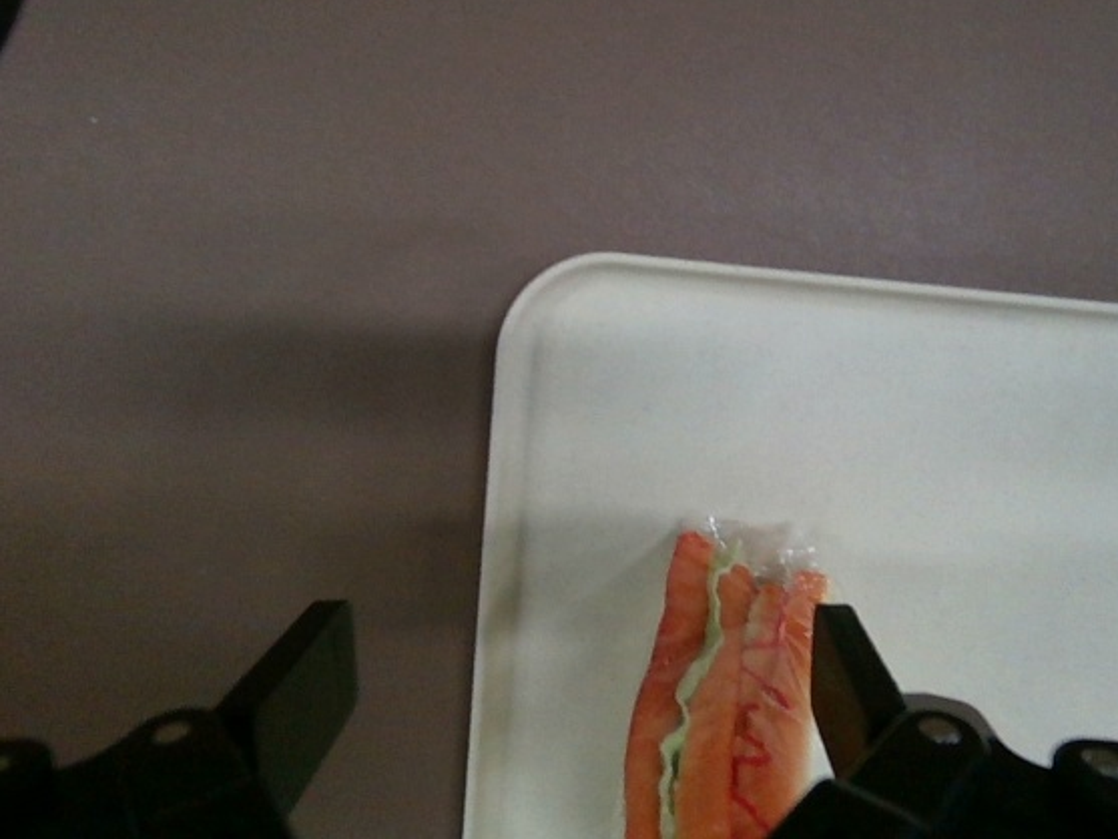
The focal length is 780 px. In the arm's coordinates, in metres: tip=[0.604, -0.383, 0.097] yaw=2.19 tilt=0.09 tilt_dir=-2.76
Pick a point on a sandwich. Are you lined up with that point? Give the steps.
Sandwich: pixel (727, 699)
Spot straight below the gripper: (603, 504)
Offset right in the image ≈ 0.034 m
Offset up in the image ≈ -0.039 m
Image right, in the arm's axes = (cos(yaw), sin(yaw)) = (cos(2.19), sin(2.19)) = (-0.580, 0.814)
Image up, in the arm's axes = (-sin(yaw), cos(yaw)) = (-0.814, -0.580)
Move = offset right · image right + offset up · image up = 0.034 · (-0.580, 0.814) + (-0.039) · (-0.814, -0.580) = (0.012, 0.050) m
New position = tip + move = (0.604, -0.383) + (0.012, 0.050) = (0.616, -0.333) m
Distance to move = √(0.012² + 0.050²) = 0.051 m
Lined up (within 0.02 m)? 0.051 ≥ 0.02, so no
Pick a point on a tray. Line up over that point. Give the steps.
Tray: pixel (962, 460)
Spot straight below the gripper: (603, 504)
Offset right in the image ≈ 0.121 m
Offset up in the image ≈ 0.012 m
Image right, in the arm's axes = (cos(yaw), sin(yaw)) = (cos(2.19), sin(2.19)) = (-0.580, 0.814)
Image up, in the arm's axes = (-sin(yaw), cos(yaw)) = (-0.814, -0.580)
Move = offset right · image right + offset up · image up = 0.121 · (-0.580, 0.814) + 0.012 · (-0.814, -0.580) = (-0.080, 0.092) m
New position = tip + move = (0.604, -0.383) + (-0.080, 0.092) = (0.524, -0.291) m
Distance to move = √((-0.080)² + 0.092²) = 0.122 m
Already lined up (within 0.02 m)? 0.122 ≥ 0.02, so no
